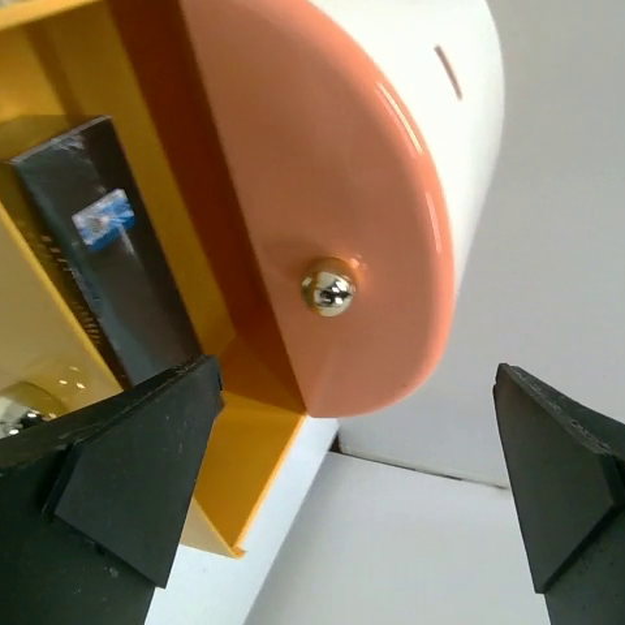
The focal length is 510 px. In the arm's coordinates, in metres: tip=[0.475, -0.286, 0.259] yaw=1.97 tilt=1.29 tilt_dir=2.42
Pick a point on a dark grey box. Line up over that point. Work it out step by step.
Dark grey box: at (100, 274)
Where the gripper would land: (87, 325)
Offset right in the picture ≈ 0.009 m
Offset up in the picture ≈ 0.017 m
Picture right, in the arm's axes = (cos(yaw), sin(yaw)) = (cos(1.97), sin(1.97)) = (-0.389, 0.921)
Picture up, in the arm's axes = (-sin(yaw), cos(yaw)) = (-0.921, -0.389)
Move = offset right × picture right + offset up × picture up = 0.009 × (-0.389, 0.921) + 0.017 × (-0.921, -0.389) = (-0.019, 0.002) m
New position = tip + move = (0.475, -0.286) + (-0.019, 0.002) = (0.456, -0.284) m
Length of the move = √((-0.019)² + 0.002²) = 0.019 m
Lined up to begin with (within 0.02 m)? 0.019 < 0.02, so yes
